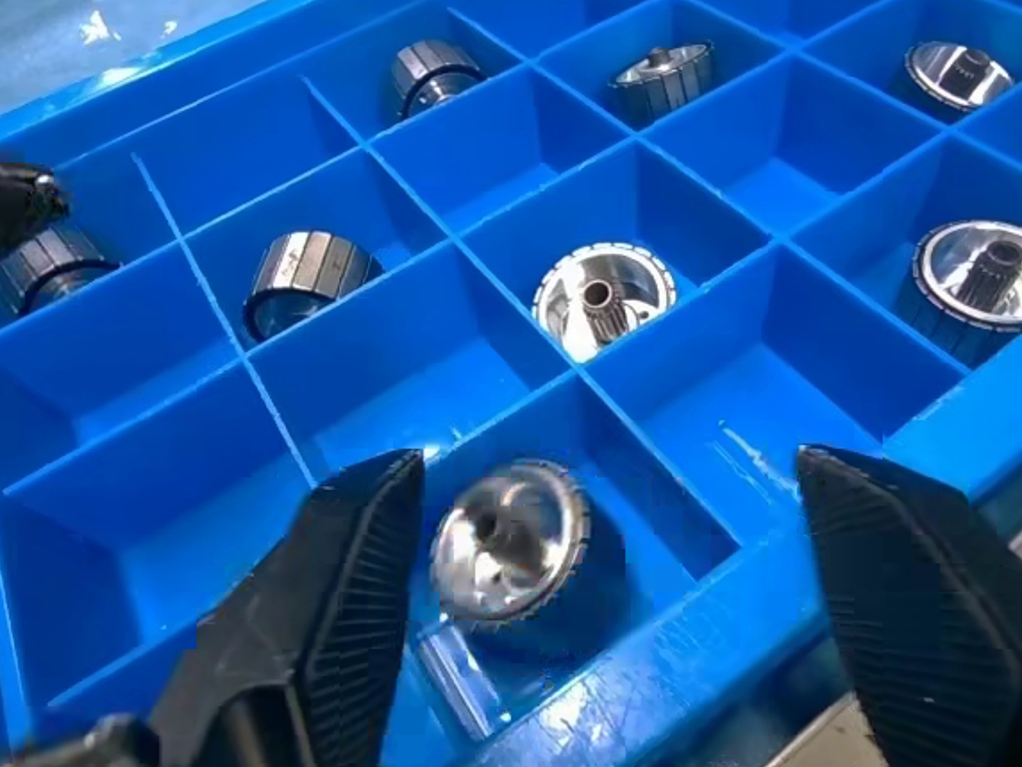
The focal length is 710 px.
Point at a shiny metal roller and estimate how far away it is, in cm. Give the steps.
Position in the image: (435, 70)
Edges: (395, 88), (467, 55)
Size in the image = sqrt((467 - 395)^2 + (88 - 55)^2) = 79 px
Actual size ≈ 2.4 cm
Distance = focal length * actual size / size in the image = 710 * 2.4 / 79 = 21.6 cm
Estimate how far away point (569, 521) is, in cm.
12.5
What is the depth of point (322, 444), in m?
0.179
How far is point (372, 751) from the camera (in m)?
0.072
